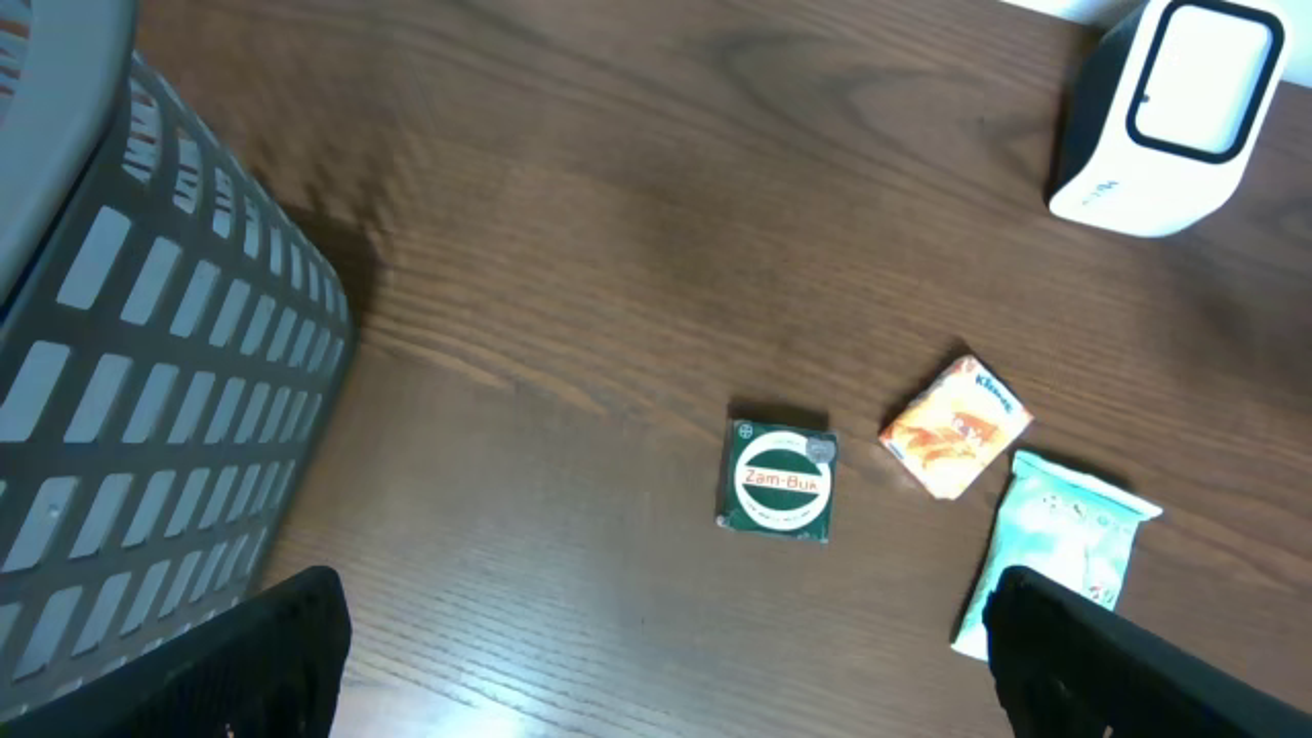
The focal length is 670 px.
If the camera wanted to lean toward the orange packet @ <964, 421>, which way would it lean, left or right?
Right.

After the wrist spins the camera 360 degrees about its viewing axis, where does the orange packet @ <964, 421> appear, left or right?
Right.

